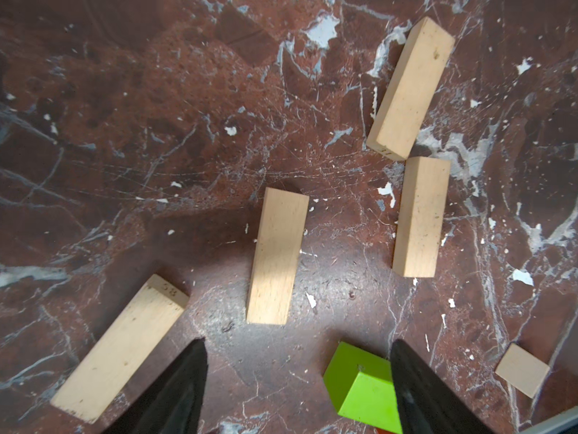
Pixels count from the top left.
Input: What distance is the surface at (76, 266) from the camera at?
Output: Roughly 14.0 centimeters.
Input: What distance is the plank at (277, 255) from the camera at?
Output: Roughly 14.5 centimeters.
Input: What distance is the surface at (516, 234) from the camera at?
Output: Roughly 19.3 centimeters.
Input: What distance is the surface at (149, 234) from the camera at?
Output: Roughly 14.4 centimeters.
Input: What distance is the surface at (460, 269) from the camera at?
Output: Roughly 18.8 centimeters.
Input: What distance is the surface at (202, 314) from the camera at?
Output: Roughly 15.6 centimeters.
